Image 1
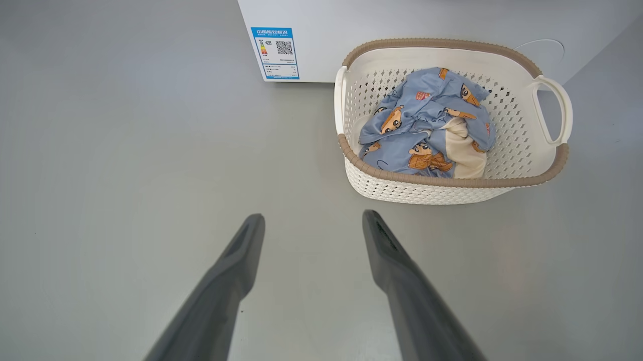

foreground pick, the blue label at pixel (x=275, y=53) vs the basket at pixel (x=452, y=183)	the basket
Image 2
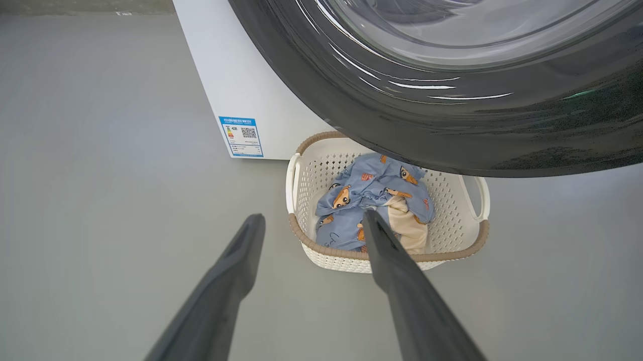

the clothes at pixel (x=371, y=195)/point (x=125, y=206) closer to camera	the clothes at pixel (x=371, y=195)
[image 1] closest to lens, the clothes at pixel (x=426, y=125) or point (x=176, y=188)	the clothes at pixel (x=426, y=125)
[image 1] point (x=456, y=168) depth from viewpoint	35.9 centimetres
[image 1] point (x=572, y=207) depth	37.6 centimetres
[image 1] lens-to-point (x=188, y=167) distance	42.0 centimetres
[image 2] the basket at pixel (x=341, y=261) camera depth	32.4 centimetres
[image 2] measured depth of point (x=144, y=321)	35.0 centimetres
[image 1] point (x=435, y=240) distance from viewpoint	36.5 centimetres
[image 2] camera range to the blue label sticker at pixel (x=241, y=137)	45.9 centimetres
